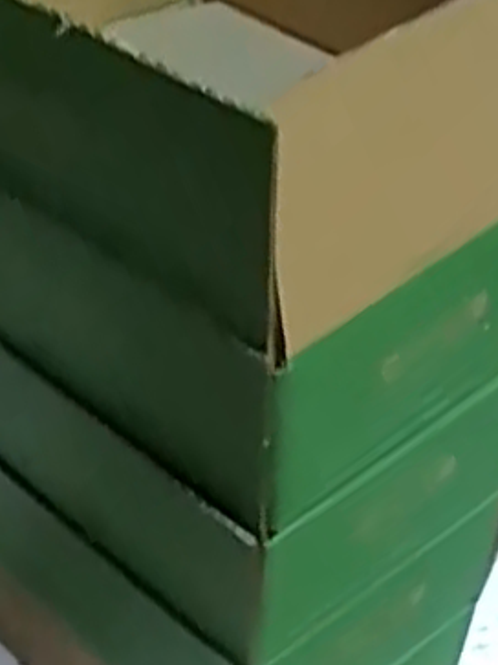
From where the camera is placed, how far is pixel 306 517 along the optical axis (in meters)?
0.50

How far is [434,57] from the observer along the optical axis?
44.0 cm

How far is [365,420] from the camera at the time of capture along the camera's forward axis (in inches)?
19.31

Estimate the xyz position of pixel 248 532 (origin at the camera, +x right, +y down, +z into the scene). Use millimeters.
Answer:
(0, 81, 489)

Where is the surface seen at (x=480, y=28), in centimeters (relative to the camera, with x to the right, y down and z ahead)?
(8.1, -10.5, 44.8)

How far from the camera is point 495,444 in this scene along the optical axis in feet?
1.97

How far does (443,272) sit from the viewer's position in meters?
0.48

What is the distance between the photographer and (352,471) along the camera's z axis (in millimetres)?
506

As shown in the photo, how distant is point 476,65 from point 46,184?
0.17 metres

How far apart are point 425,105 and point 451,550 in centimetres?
26.3

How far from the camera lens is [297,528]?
1.634 feet

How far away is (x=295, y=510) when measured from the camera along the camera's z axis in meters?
0.49

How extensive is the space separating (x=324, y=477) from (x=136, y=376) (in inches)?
3.53

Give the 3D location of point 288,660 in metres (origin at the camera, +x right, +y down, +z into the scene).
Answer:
(0.019, 0.155, 0.565)

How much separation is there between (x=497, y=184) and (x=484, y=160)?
0.054 ft

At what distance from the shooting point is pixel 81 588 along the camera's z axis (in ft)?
2.26
